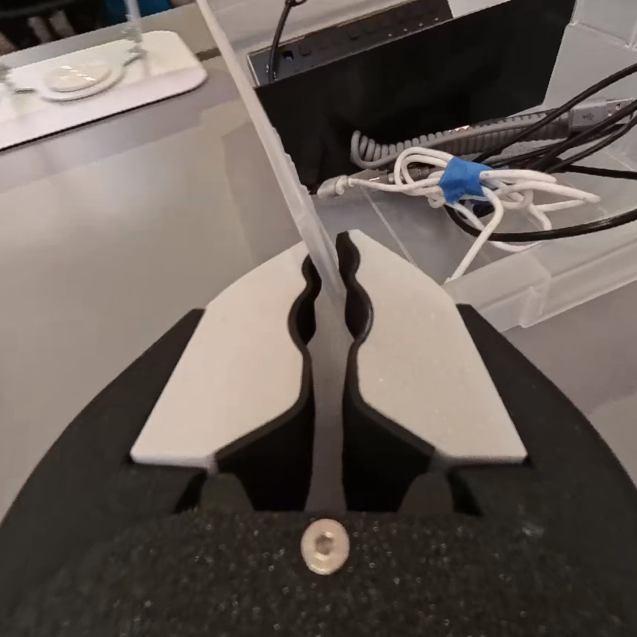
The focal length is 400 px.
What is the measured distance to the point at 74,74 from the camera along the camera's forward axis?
1.258ft

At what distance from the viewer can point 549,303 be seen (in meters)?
0.148

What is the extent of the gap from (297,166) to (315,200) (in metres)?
0.025

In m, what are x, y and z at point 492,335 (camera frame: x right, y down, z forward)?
(0.038, 0.003, 0.086)

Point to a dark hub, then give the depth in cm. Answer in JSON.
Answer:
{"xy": [350, 27], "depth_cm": 26.6}

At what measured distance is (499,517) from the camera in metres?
0.058

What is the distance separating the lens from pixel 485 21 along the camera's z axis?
0.620ft

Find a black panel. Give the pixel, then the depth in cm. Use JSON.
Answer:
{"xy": [422, 73], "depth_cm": 20.2}

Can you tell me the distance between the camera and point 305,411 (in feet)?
0.248

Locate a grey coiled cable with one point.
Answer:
(473, 135)

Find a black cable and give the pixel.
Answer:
[616, 225]

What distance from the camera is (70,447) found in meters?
0.069

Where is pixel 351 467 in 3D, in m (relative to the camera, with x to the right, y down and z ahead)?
(0.015, 0.060, 0.176)

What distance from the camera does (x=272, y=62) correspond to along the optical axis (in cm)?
26.4

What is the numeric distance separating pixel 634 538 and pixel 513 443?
0.058 ft

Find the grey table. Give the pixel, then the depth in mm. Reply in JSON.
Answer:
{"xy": [63, 283], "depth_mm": 251}

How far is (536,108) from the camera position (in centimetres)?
24.9
